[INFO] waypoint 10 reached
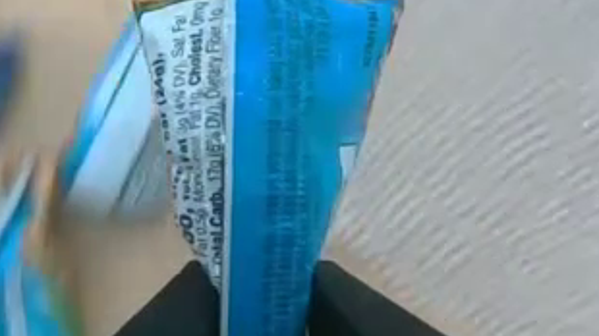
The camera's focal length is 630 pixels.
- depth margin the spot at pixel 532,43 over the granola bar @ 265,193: 100 millimetres
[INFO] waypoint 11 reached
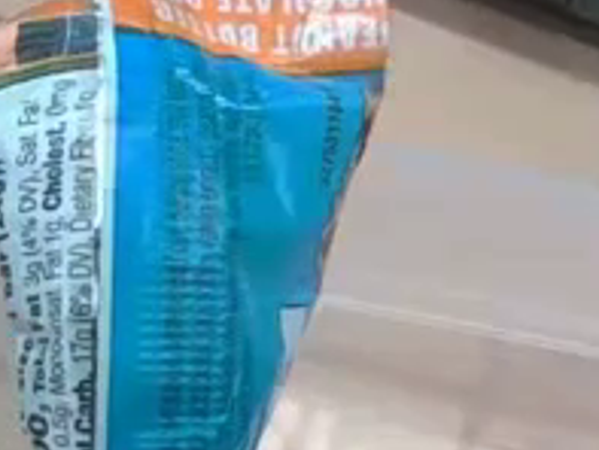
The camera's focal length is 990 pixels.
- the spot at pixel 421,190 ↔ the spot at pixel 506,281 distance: 28 millimetres
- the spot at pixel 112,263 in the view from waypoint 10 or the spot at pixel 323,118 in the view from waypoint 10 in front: the spot at pixel 323,118 in the view from waypoint 10
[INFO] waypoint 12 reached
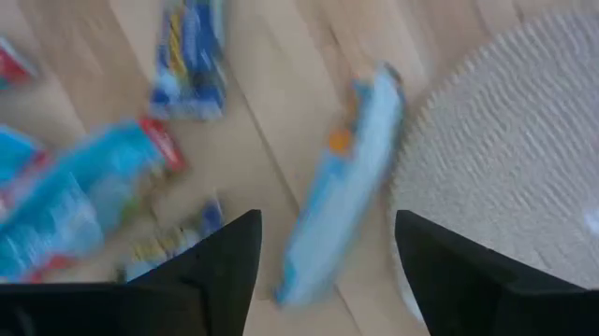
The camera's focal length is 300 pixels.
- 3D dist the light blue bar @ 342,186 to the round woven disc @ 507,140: 80 millimetres
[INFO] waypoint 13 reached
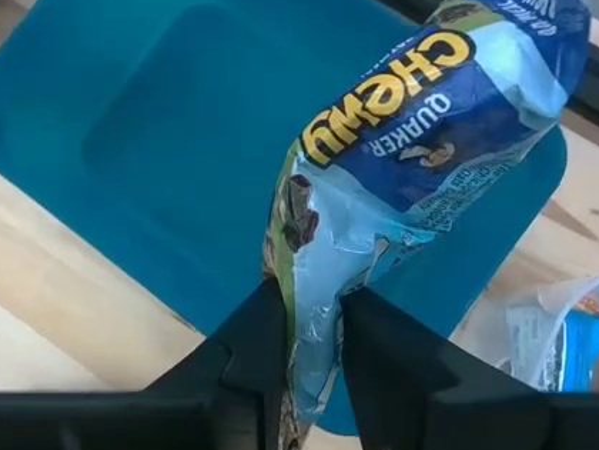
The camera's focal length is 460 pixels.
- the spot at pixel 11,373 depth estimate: 211 millimetres
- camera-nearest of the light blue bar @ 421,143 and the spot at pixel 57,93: the light blue bar @ 421,143
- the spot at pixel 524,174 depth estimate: 157 millimetres
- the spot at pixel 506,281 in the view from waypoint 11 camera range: 236 millimetres
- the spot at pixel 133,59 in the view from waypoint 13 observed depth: 218 millimetres
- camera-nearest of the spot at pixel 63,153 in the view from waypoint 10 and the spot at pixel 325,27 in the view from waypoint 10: the spot at pixel 325,27 in the view from waypoint 10
